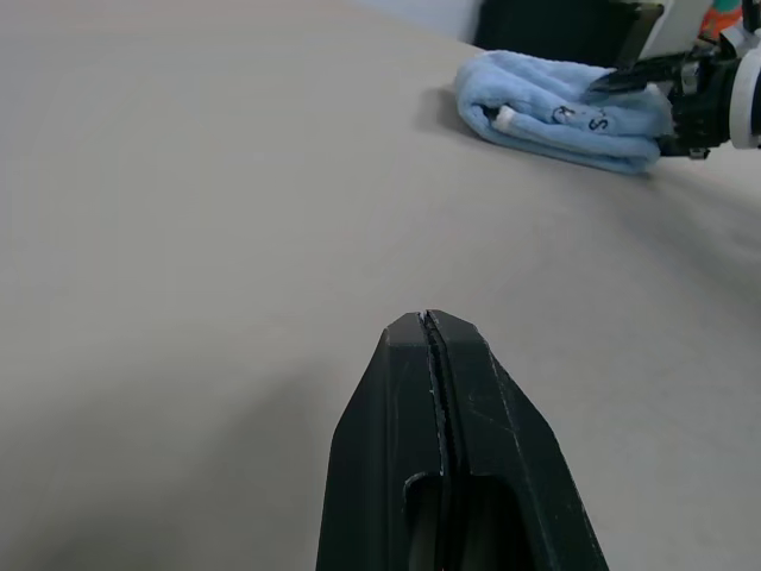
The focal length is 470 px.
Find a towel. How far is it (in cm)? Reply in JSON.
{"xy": [547, 106], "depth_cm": 36.5}
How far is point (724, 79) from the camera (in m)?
0.309
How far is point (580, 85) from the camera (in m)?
0.373
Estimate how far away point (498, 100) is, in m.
0.365
